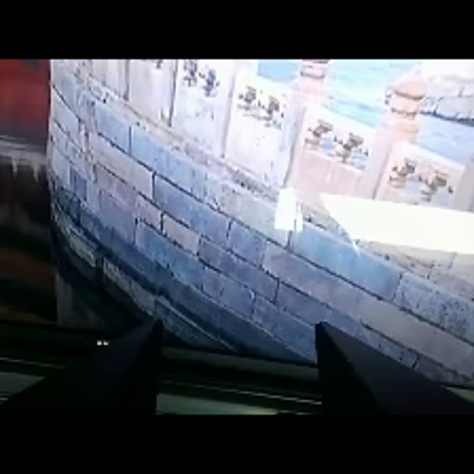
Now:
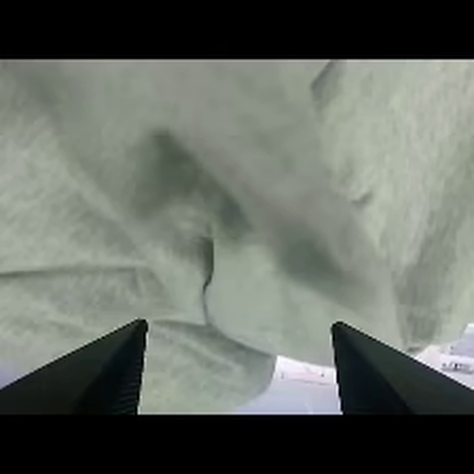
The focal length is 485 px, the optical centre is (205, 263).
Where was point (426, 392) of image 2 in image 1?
on the gripper
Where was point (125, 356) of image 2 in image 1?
on the gripper
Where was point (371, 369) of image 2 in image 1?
on the gripper
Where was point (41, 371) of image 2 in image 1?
on the gripper
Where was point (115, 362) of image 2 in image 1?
on the gripper
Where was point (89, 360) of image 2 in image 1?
on the gripper
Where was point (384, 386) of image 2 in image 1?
on the gripper
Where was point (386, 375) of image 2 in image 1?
on the gripper
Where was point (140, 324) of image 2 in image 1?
on the gripper
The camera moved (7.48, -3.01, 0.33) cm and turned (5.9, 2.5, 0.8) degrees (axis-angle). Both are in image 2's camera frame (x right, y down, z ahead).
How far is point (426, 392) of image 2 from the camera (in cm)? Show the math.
Match in image 1: it moves with the camera, so can't triangulate
Depth: about 10.9 cm
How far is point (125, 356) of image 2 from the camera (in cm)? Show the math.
Match in image 1: it moves with the camera, so can't triangulate
Depth: about 14.2 cm
